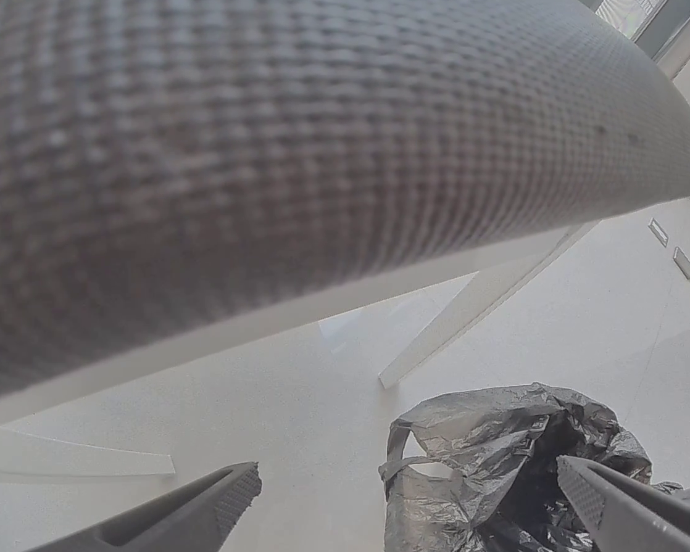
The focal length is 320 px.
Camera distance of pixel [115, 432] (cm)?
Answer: 35.4 cm
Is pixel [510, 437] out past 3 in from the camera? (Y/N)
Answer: Y
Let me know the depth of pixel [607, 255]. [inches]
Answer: 28.8 in
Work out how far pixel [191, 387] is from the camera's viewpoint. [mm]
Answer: 405 mm
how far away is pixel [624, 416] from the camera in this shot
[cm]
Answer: 47.4 cm
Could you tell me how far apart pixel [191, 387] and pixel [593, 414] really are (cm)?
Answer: 47.3 cm
